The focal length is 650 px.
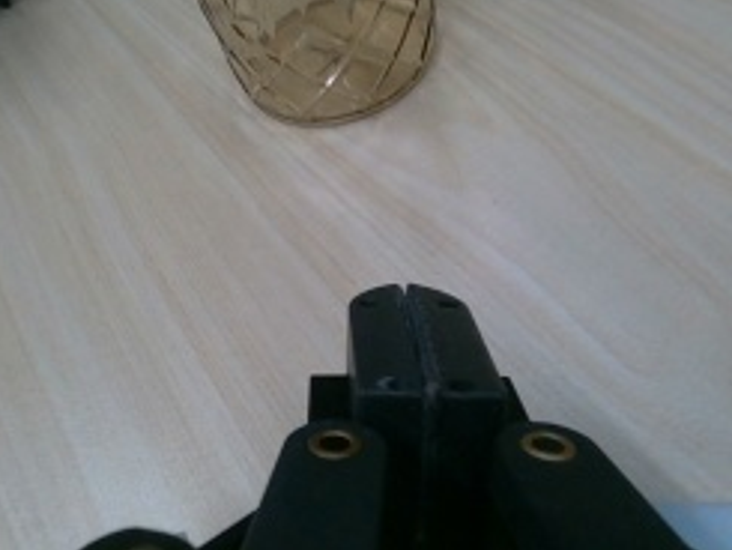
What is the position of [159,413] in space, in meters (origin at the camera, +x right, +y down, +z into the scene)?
(-0.055, 0.037, 0.171)

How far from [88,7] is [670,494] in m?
0.289

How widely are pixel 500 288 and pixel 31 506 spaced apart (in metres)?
0.135

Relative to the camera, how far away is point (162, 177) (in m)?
0.218

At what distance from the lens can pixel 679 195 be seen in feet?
0.582

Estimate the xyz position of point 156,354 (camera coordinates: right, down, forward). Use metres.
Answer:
(-0.059, 0.022, 0.181)

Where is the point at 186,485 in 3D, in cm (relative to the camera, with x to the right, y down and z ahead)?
(-4.5, 5.3, 15.9)

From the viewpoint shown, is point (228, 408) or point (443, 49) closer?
point (228, 408)

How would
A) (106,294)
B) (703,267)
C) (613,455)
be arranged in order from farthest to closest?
(106,294)
(703,267)
(613,455)

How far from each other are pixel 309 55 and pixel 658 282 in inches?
4.53

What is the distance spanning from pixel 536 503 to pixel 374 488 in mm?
15

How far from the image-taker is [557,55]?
21.4 centimetres

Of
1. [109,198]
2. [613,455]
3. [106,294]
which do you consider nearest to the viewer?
[613,455]

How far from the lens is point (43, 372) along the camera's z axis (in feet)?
0.607

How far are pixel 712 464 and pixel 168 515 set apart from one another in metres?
0.124

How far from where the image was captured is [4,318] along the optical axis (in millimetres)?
199

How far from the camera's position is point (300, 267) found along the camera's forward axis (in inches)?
7.39

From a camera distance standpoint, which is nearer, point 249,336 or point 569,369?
point 569,369

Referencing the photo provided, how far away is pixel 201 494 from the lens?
0.157 m

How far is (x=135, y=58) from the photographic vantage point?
10.10 inches

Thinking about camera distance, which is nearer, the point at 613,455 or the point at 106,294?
the point at 613,455

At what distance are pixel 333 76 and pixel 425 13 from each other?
0.036 metres

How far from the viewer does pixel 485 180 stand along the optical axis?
0.192 meters
